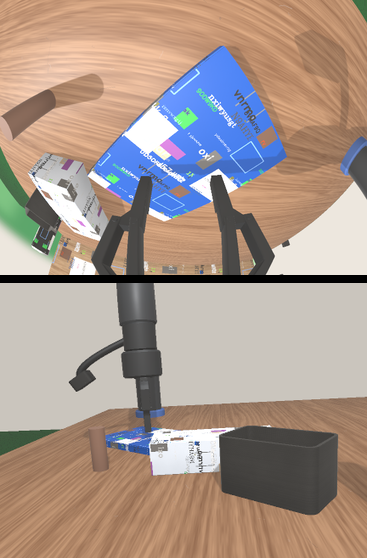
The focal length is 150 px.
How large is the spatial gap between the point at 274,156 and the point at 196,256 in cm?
48.3

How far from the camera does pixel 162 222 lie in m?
0.24

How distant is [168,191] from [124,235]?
25.1cm

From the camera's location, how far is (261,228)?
0.29 m

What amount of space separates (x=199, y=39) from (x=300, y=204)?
1.213ft

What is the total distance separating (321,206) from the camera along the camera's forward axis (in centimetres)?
27.9

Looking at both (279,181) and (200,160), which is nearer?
(200,160)

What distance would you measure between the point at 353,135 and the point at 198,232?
1.190ft

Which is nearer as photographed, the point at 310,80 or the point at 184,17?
the point at 184,17

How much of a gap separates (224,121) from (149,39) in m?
0.09

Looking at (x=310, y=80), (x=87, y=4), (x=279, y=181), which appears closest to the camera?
(x=87, y=4)

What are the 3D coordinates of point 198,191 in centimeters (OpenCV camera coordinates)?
(1.8, 6.3, 16.9)

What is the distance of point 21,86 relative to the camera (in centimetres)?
10.2

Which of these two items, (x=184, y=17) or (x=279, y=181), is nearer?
(x=184, y=17)

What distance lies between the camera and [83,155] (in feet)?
0.52

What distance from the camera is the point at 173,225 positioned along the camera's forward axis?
251 millimetres

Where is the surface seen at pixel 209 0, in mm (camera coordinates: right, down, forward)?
(20, -102, 79)

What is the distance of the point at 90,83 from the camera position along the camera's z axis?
0.11 metres

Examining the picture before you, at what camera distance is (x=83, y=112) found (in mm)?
128

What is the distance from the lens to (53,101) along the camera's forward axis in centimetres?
11.6

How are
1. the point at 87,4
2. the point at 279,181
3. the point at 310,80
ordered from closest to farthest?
the point at 87,4, the point at 310,80, the point at 279,181

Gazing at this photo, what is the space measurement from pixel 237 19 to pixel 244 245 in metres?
0.54

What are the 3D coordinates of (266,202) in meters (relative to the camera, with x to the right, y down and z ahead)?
(0.144, 0.115, 0.219)
